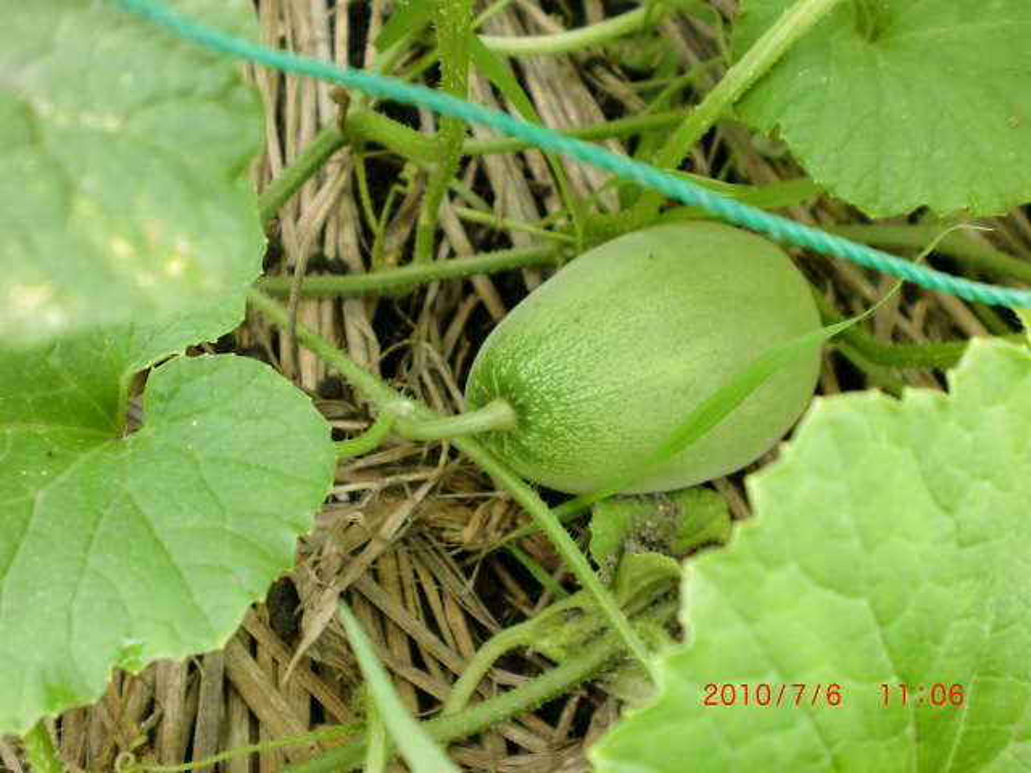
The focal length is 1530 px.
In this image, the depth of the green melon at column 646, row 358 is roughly 20 in.
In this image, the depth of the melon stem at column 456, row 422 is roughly 20 in.
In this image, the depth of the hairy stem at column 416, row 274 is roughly 22 in.
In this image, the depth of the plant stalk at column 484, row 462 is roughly 20 in.
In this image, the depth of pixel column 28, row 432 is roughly 17 in.
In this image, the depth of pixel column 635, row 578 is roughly 20 in.
